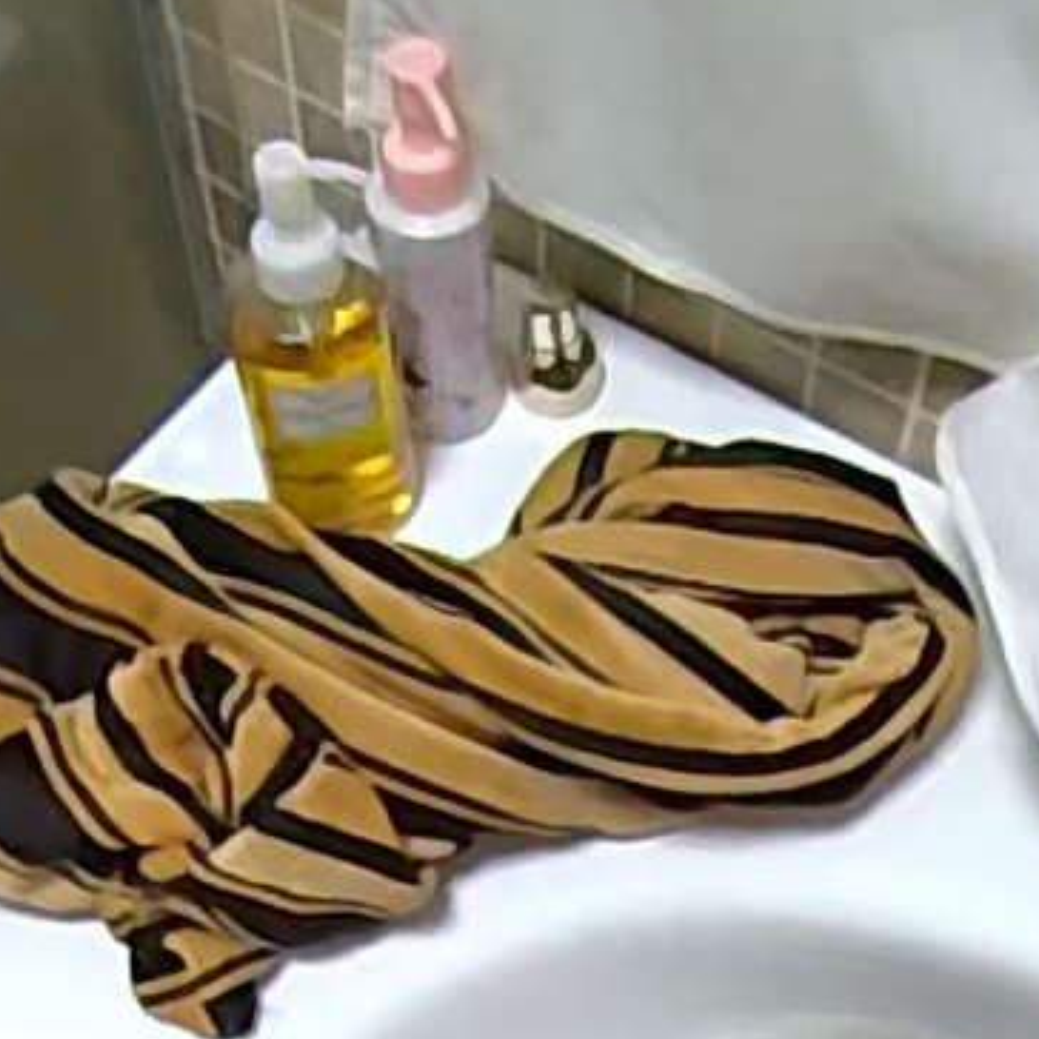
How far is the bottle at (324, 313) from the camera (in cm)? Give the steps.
Endpoints: (277, 141), (346, 529)
Physical span ≈ 12.9 cm
Apparent span = √((346 - 277)² + (529 - 141)²) = 394 px
Focal length ≈ 1900 px
Depth = focal length × physical span / apparent span = 1900 × 12.9 / 394 = 62.2 cm
